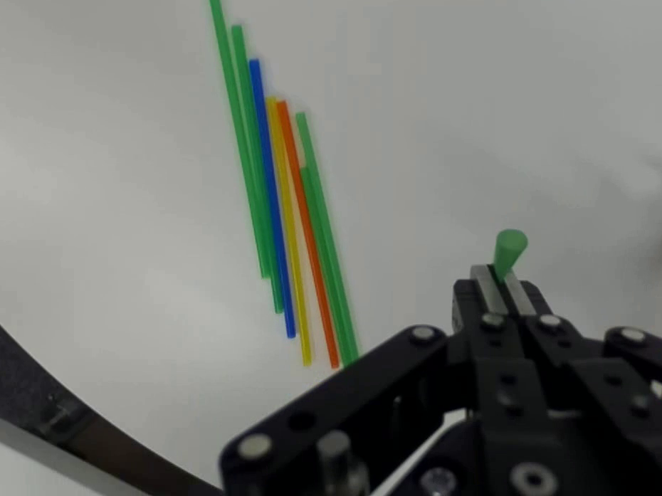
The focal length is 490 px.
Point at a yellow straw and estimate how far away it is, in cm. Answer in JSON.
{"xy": [270, 102], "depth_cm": 40.2}
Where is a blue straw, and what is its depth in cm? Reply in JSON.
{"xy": [253, 62], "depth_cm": 39.6}
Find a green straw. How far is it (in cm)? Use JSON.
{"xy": [301, 116], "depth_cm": 40.3}
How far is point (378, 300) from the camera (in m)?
0.44
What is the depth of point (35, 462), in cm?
50.7
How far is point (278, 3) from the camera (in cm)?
38.3
